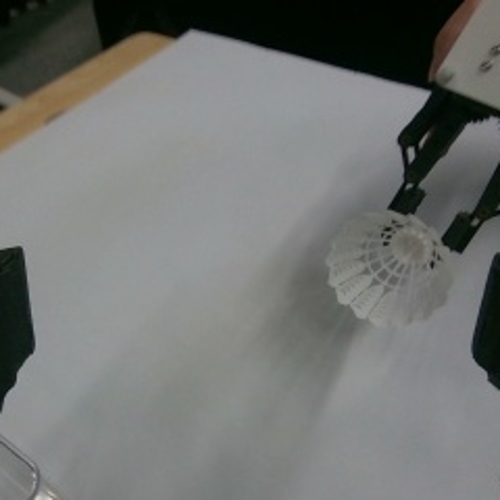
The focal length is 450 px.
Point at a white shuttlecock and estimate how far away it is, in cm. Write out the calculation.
Pixel: (390, 255)
Opposite edges: (329, 275), (449, 261)
Apparent span = √((449 - 329)² + (275 - 261)²) = 121 px
Actual span ≈ 6.8 cm
Distance = focal length · actual span / apparent span = 450 · 6.8 / 121 = 25.3 cm
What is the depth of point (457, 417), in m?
0.283
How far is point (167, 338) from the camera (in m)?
0.322
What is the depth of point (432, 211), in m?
0.405
